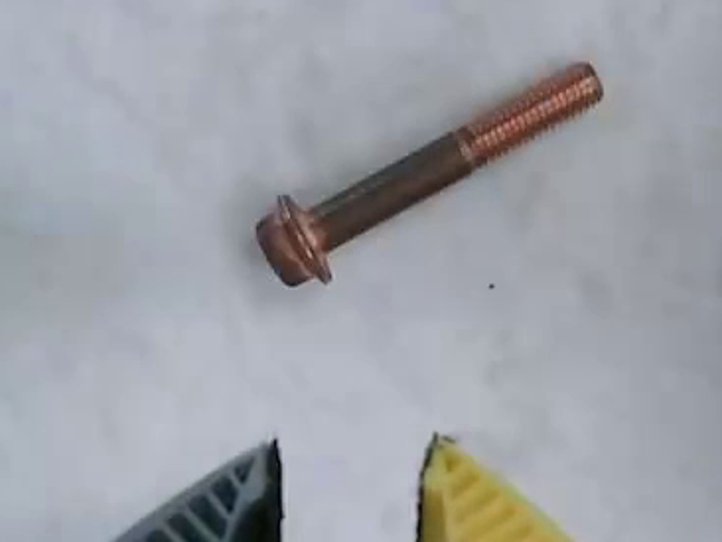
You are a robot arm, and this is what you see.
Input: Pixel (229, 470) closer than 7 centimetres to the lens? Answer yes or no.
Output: No
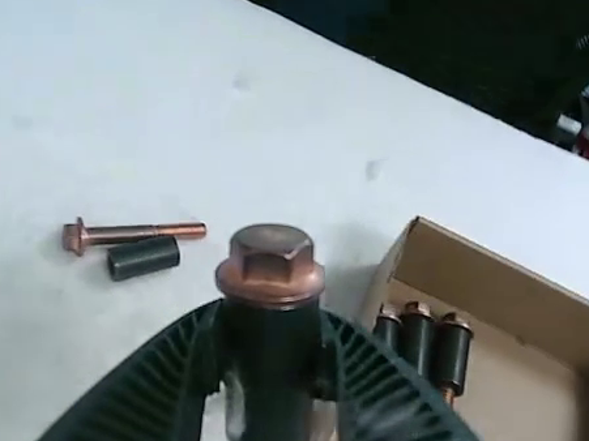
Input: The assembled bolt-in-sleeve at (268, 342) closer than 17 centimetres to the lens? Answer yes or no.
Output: Yes
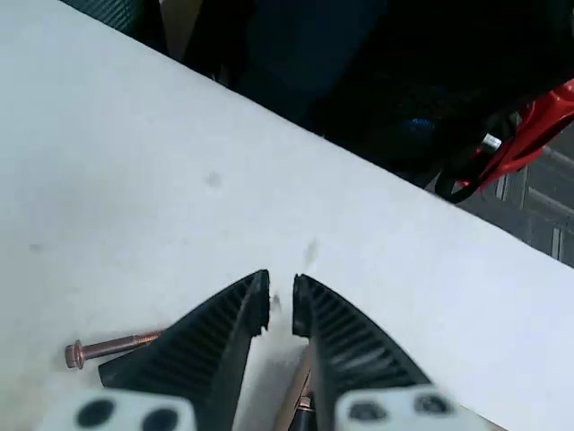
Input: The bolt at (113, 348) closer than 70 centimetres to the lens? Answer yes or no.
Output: Yes
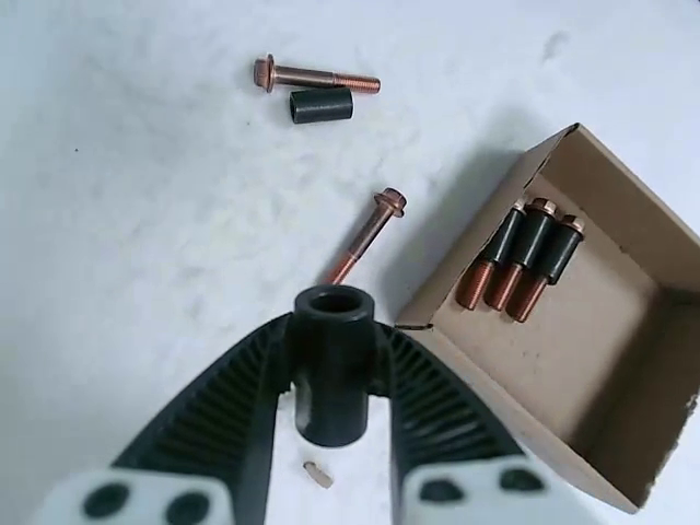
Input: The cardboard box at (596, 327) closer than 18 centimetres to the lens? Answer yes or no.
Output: No
